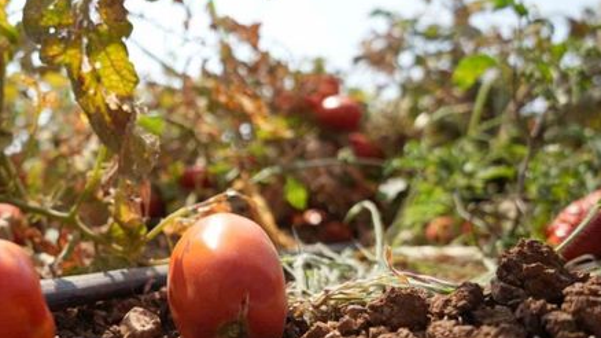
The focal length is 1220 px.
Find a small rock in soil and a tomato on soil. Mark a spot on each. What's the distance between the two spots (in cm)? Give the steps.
Small rock in soil: at (530, 274), depth: about 57.6 cm
Tomato on soil: at (227, 285), depth: about 58.8 cm
Gap in the image plane: about 14.3 cm
Depth gap = 58.8 - 57.6 = 1.2 cm
Straight-line distance = sqrt(gap in the image plane^2 + depth gap^2) = sqrt(14.3^2 + 1.2^2) = 14.4 cm
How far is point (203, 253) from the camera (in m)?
0.601
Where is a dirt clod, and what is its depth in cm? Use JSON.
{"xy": [401, 309], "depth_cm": 58.2}
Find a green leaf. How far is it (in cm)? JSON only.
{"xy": [51, 21], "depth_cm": 66.6}
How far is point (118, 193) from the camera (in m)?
0.699
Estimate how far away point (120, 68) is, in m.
0.675
